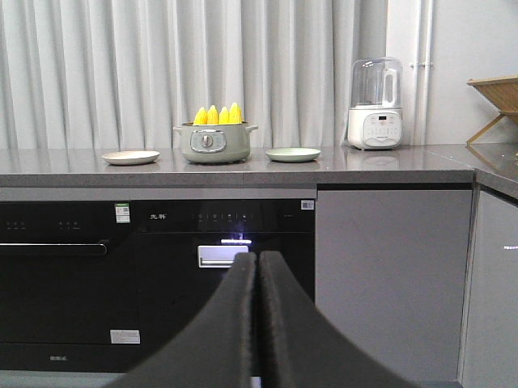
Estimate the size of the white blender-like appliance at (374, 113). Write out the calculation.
Actual size: about 35.2 cm
Edges: (374, 148), (375, 58)
Size in the image = sqrt((375 - 374)^2 + (148 - 58)^2) = 90 px
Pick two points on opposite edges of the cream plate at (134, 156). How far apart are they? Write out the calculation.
Actual size: about 17.4 cm
Edges: (105, 159), (158, 155)
Size in the image = sqrt((158 - 105)^2 + (159 - 155)^2) = 53 px
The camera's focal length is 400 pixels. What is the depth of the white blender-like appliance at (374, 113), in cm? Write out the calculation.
Depth = focal length * actual size / size in the image = 400 * 35.2 / 90 = 156.4 cm
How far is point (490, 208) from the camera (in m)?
1.11
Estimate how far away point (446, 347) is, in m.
1.31
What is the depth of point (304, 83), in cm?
177.3
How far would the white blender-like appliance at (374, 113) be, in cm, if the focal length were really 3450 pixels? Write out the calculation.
Depth = focal length * actual size / size in the image = 3450 * 35.2 / 90 = 1349.3 cm
